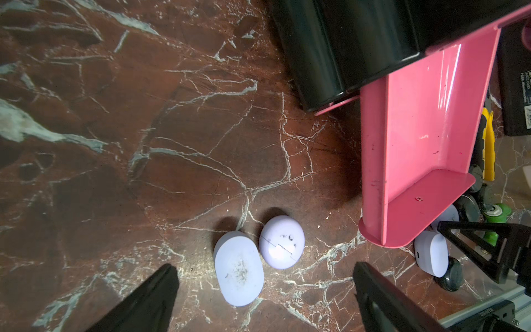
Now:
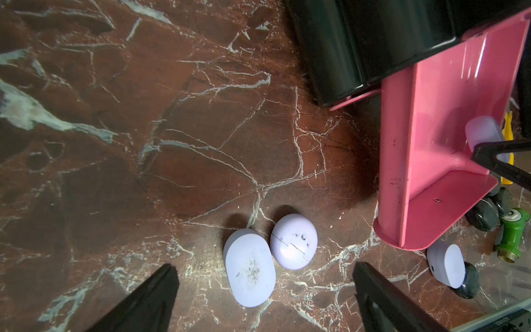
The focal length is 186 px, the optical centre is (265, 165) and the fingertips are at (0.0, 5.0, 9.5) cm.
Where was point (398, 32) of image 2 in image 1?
[371, 45]
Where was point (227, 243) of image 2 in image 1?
[216, 246]
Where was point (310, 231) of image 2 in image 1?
[297, 232]
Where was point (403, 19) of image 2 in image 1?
[375, 34]
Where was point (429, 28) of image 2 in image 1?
[399, 42]
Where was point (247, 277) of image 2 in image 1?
[235, 278]
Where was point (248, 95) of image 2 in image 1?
[235, 102]
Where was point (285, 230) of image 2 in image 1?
[273, 231]
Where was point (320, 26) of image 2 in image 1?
[303, 36]
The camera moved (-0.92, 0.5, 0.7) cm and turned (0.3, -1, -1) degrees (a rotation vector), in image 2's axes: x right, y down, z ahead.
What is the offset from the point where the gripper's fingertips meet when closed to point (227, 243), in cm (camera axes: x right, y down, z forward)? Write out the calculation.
Match in image 1: (216, 246)
Lens distortion: small
Without the rotation = (216, 246) rotated by (-0.3, 1, 1) degrees = (218, 246)
Disparity in x = 218 - 227 = -9 px, too small to triangulate
Depth by eye: about 16.2 cm
Right of the camera: about -3.3 cm
Down from the camera: about 6.4 cm
From the fingertips = (right, down, depth) - fingertips = (-3.3, 6.4, 16.2) - (0.0, 5.0, 9.5) = (-3.3, 1.4, 6.7) cm
Between the fingers? no
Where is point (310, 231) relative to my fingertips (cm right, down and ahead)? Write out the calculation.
Match in image 1: (297, 232)
Lens distortion: small
Without the rotation = (297, 232) rotated by (-0.3, 1, 1) degrees = (299, 234)
Disparity in x = 299 - 310 = -11 px
Pixels from centre = 299 - 265 = 34 px
Depth = (focal length * move right - pixels from centre * move ahead) / disparity = (186 * (-0.92) - 34 * 0.7) / (-11) = (-171.12 - 23.8) / (-11) = -194.92 / (-11) = 17.7 cm
Right of the camera: about 4.3 cm
Down from the camera: about 5.9 cm
From the fingertips = (right, down, depth) - fingertips = (4.3, 5.9, 17.7) - (0.0, 5.0, 9.5) = (4.3, 0.9, 8.2) cm
Between the fingers? no
